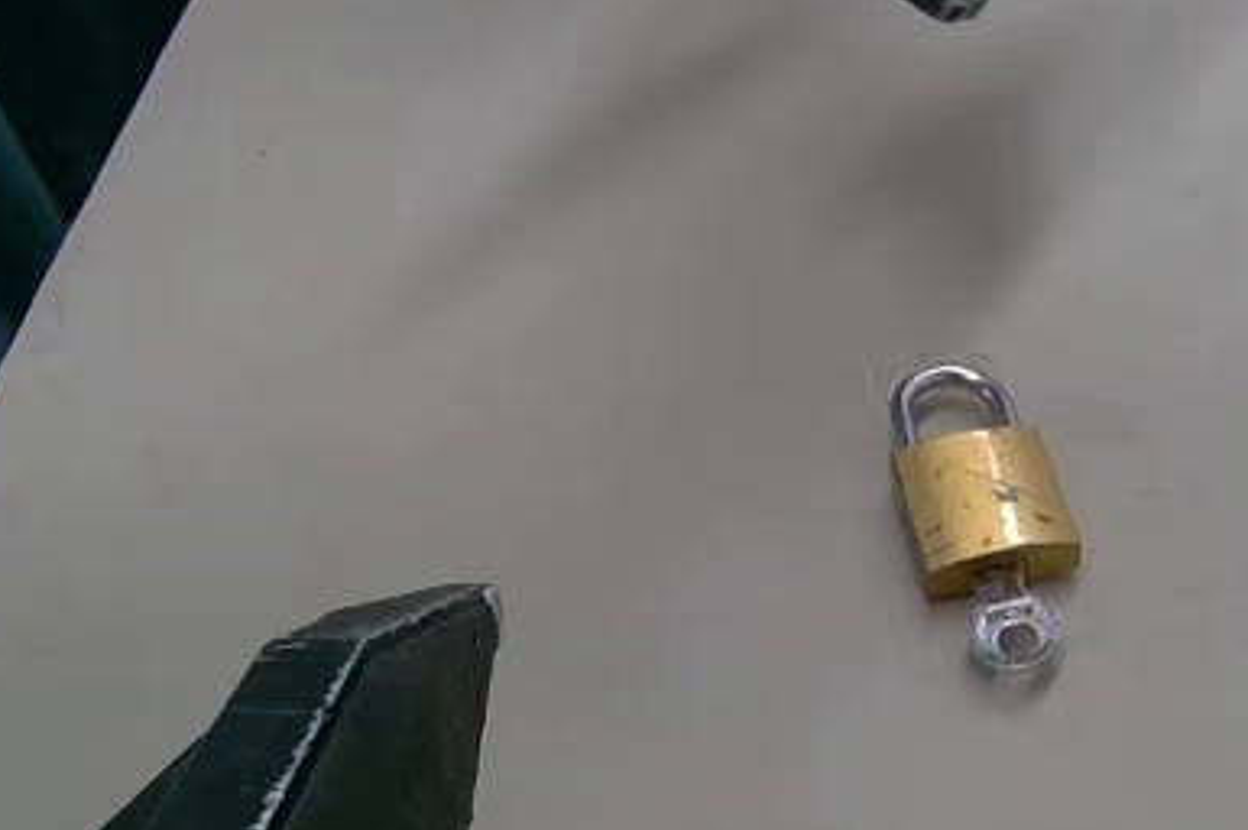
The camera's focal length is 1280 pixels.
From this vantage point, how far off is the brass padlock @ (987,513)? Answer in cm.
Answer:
18.0cm
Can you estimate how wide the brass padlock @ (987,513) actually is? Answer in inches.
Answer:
0.9in
